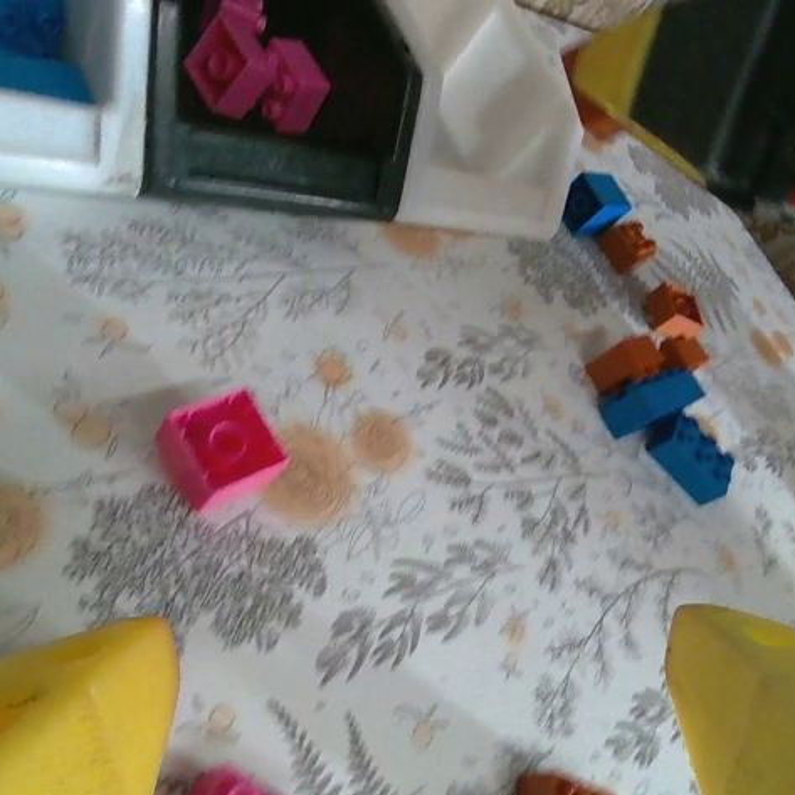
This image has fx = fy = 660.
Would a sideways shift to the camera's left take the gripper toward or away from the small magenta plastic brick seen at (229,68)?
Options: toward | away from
toward
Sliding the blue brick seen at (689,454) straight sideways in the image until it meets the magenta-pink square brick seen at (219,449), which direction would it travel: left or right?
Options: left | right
left
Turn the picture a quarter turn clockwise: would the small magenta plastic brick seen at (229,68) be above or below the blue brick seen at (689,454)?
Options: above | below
above
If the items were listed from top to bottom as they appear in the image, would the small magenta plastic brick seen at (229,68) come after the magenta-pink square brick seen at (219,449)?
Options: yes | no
no
